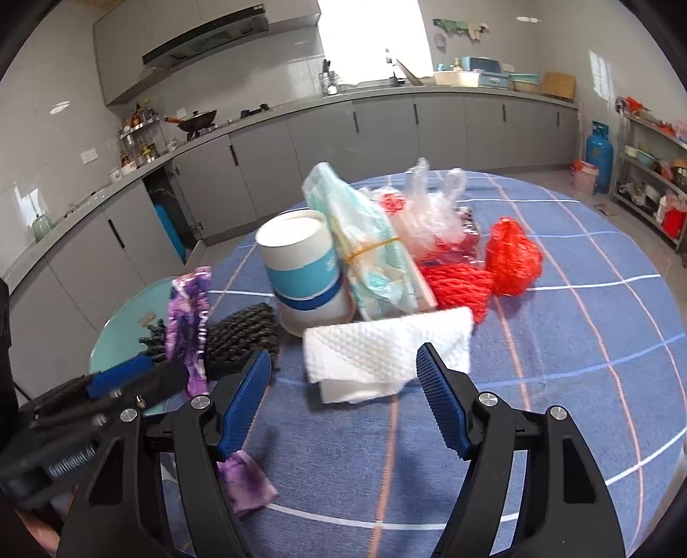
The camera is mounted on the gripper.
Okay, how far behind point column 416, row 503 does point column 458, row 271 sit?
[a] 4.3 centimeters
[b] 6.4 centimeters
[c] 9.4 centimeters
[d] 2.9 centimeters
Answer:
[c]
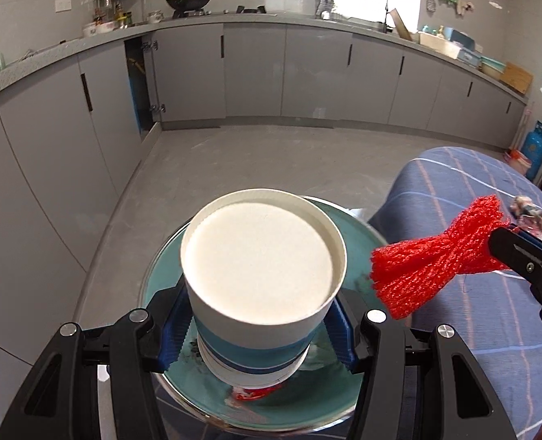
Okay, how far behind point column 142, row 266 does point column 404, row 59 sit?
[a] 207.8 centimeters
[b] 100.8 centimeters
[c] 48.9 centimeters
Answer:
[c]
